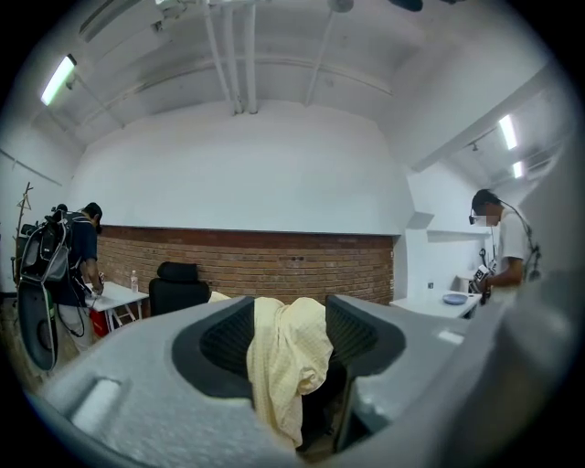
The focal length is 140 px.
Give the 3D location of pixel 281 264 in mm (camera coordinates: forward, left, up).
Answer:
(1188, 96, -285)

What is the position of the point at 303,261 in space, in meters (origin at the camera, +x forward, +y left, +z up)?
(1.216, -0.091, -0.267)

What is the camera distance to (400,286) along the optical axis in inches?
47.35

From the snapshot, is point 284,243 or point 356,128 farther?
point 356,128

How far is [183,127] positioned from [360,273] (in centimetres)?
256.3

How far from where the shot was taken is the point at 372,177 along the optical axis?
1.335 metres

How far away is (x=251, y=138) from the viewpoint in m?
1.202

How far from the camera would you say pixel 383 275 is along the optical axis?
1308mm

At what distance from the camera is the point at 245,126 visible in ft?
3.992

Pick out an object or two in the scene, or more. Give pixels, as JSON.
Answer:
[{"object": "garment", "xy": [285, 357]}]

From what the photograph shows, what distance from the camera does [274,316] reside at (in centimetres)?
16.0

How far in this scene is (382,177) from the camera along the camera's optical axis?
136.2cm

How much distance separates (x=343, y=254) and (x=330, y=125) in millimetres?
1499

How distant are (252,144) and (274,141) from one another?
221mm

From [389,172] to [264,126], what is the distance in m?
1.542

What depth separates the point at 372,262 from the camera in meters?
1.312

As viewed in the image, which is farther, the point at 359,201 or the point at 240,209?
the point at 359,201

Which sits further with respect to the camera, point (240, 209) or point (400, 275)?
point (400, 275)
